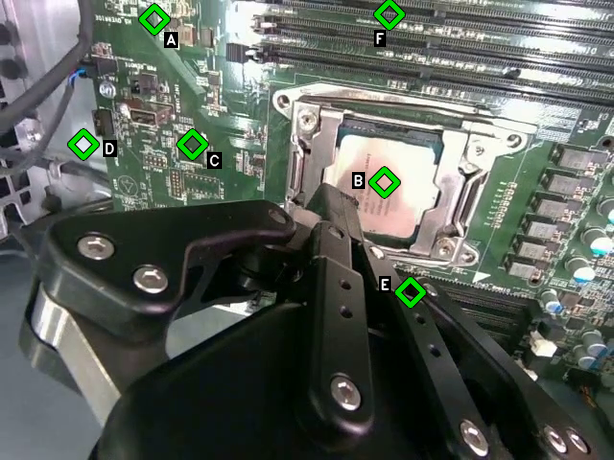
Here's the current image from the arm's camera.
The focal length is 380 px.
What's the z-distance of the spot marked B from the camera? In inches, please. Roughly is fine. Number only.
6
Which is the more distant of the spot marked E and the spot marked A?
spot marked A
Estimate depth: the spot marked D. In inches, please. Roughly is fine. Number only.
9
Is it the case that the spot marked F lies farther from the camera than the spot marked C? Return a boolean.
false
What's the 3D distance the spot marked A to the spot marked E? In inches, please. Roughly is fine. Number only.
6
